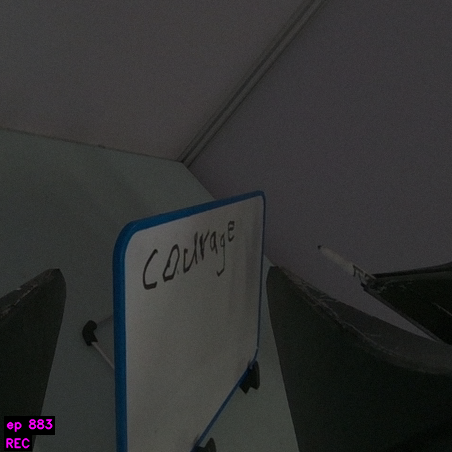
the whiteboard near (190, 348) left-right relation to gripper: right
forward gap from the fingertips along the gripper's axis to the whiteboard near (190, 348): 2.0 inches
